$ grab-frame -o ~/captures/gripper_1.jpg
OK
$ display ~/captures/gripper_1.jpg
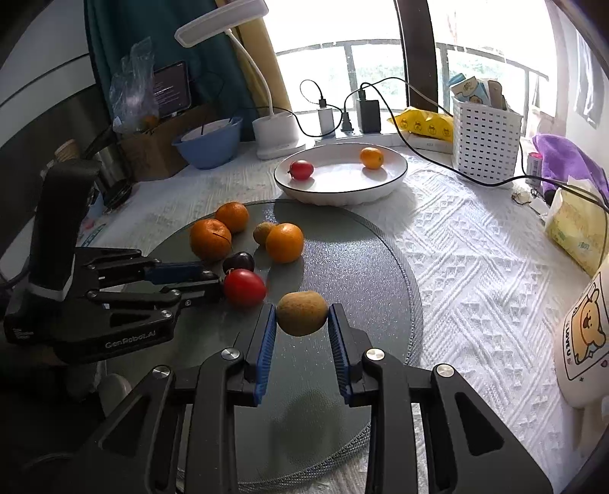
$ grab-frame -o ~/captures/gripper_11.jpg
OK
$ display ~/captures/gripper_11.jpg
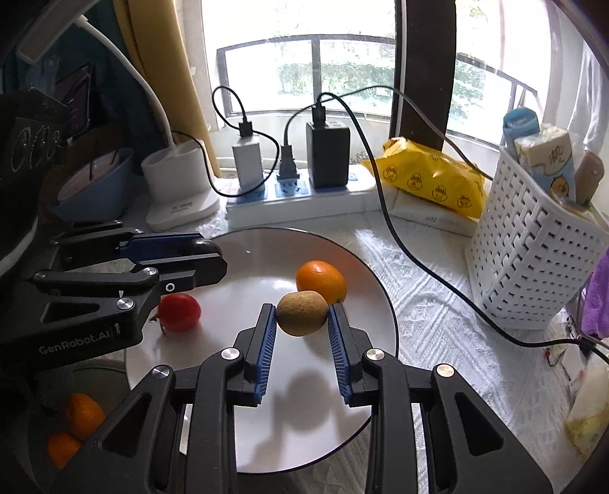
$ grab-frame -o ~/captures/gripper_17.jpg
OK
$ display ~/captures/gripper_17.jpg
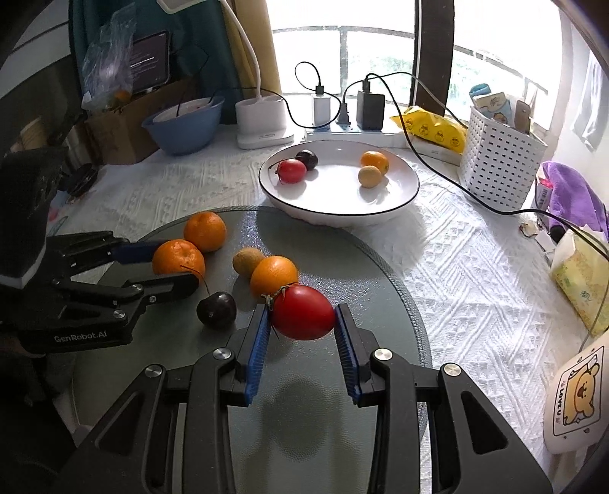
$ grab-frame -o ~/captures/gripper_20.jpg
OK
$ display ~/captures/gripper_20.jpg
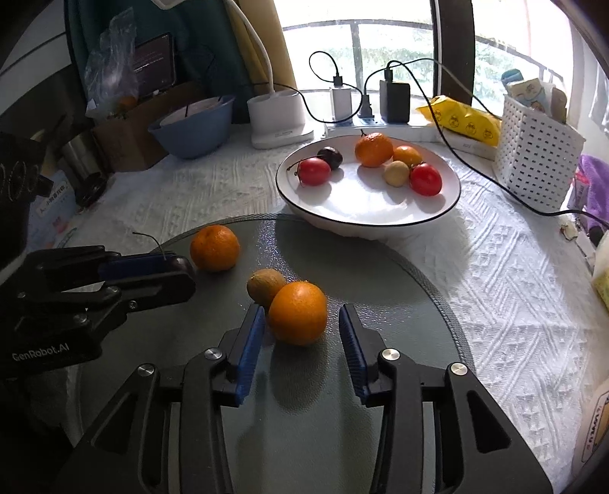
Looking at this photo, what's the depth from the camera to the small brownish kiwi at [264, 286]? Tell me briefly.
Depth: 13.9 centimetres.
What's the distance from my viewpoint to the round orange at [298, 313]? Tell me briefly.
Looks like 11.4 centimetres.
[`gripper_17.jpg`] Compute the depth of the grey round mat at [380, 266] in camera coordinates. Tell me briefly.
Estimated at 18.3 centimetres.
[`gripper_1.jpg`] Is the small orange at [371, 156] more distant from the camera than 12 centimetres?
Yes
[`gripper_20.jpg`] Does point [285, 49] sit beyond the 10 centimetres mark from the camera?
Yes
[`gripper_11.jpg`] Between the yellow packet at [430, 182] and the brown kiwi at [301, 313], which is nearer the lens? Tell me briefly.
Looks like the brown kiwi.
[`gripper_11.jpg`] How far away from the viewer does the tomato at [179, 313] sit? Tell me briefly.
Looks like 13.6 centimetres.
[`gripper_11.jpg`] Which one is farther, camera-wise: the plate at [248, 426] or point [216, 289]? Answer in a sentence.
Point [216, 289] is deeper.
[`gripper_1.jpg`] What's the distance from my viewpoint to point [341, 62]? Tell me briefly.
About 137.0 centimetres.
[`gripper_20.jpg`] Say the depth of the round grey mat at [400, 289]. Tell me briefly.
About 14.5 centimetres from the camera.
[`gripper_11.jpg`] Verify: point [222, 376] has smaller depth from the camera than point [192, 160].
Yes
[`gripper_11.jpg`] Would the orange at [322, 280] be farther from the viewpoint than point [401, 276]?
No
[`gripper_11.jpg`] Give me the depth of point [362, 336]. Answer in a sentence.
That's 9.1 centimetres.
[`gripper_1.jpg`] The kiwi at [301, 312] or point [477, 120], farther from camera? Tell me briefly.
Farther: point [477, 120]
